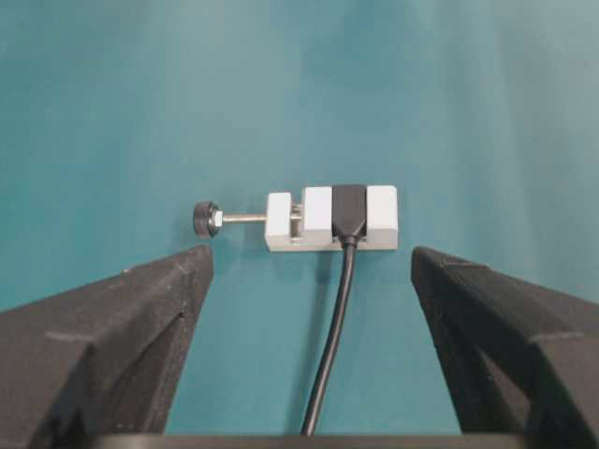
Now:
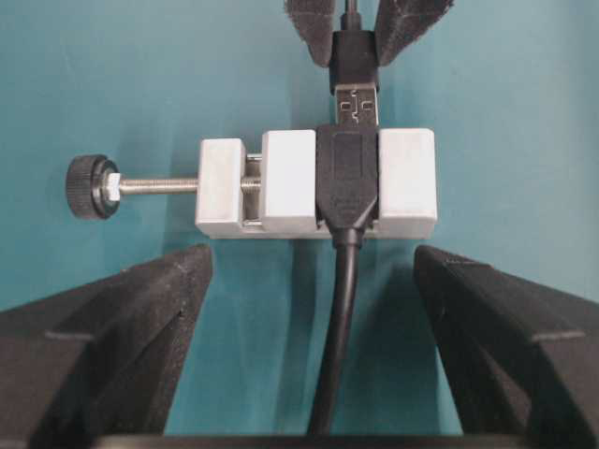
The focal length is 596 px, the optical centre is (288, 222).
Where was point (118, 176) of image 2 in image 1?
[221, 212]
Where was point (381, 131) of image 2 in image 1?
[368, 186]
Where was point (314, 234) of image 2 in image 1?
[331, 246]
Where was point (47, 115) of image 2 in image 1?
[173, 187]
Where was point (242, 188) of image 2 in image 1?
[291, 219]
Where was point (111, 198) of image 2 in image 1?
[216, 225]
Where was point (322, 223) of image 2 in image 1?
[335, 238]
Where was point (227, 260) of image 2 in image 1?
[280, 264]
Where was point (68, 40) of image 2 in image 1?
[186, 146]
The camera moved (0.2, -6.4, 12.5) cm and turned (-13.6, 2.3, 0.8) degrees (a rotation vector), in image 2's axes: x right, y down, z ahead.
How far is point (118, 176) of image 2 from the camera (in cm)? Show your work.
Same point in image 1: (221, 212)
Lens distortion: small
With the camera's turn undone = (221, 212) rotated by (13.6, -2.3, -0.8) degrees = (193, 68)
Disparity in y = 68 - 176 = -108 px
Pixels from centre = 68 - 222 = -154 px
Depth = (focal length · move down - pixels from centre · move ahead) / disparity = (596 · (-6.4) - (-154) · 12.5) / (-108) = (-3814.4 - (-1925)) / (-108) = -1889.4 / (-108) = 17.5 cm
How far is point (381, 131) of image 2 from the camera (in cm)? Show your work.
Same point in image 1: (368, 186)
Lens distortion: small
With the camera's turn undone = (368, 186) rotated by (13.6, -2.3, -0.8) degrees = (345, 39)
Disparity in y = 39 - 131 = -92 px
Pixels from centre = 39 - 222 = -183 px
Depth = (focal length · move down - pixels from centre · move ahead) / disparity = (596 · (-6.4) - (-183) · 12.5) / (-92) = (-3814.4 - (-2287.5)) / (-92) = -1526.9 / (-92) = 16.6 cm
